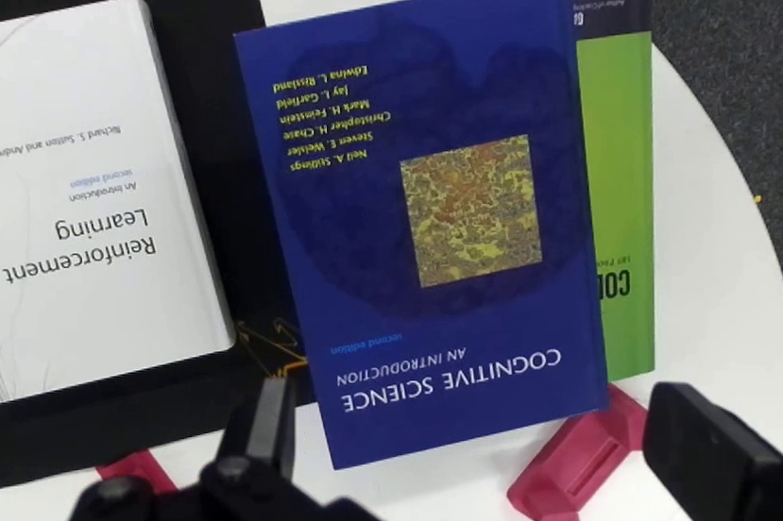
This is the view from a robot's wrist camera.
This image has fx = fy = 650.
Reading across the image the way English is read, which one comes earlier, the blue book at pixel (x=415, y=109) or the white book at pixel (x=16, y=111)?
the white book

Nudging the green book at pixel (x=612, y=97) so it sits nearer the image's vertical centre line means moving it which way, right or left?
left

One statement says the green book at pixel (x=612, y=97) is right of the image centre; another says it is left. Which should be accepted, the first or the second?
the first

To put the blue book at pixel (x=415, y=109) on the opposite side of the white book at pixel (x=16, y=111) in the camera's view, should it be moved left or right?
left

